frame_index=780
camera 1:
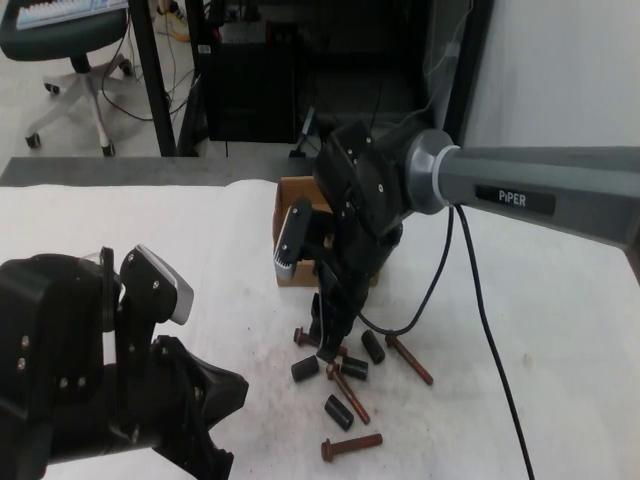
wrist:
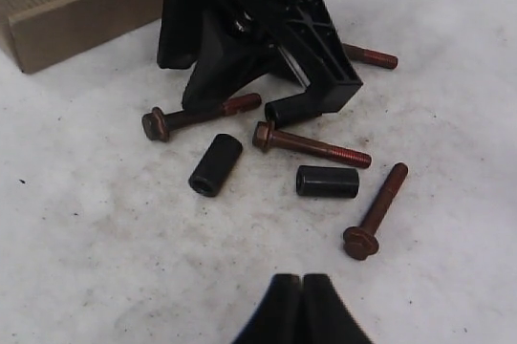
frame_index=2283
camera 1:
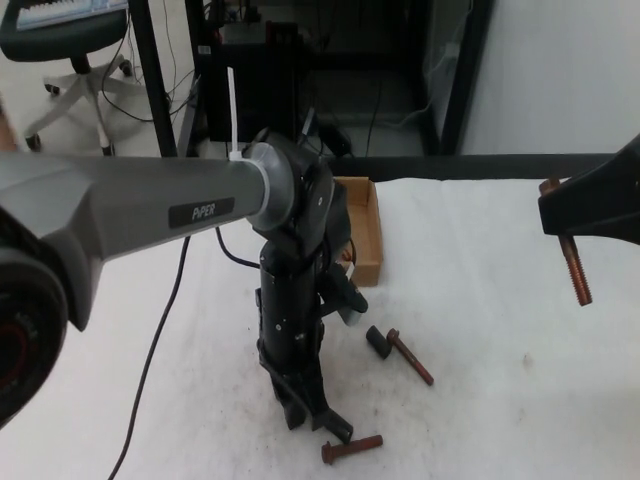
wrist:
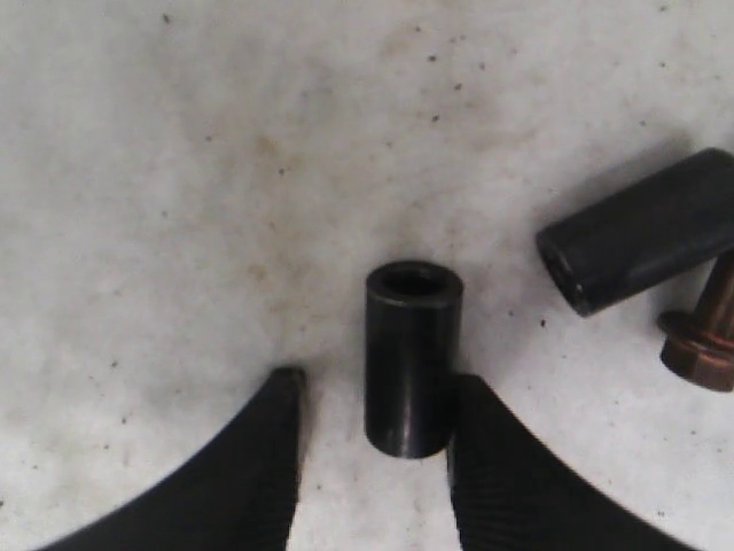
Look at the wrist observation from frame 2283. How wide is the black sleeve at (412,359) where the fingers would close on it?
16 millimeters
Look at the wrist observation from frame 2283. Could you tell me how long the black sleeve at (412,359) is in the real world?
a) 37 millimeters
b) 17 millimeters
a)
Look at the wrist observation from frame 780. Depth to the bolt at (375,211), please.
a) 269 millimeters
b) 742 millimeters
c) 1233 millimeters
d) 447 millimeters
a)
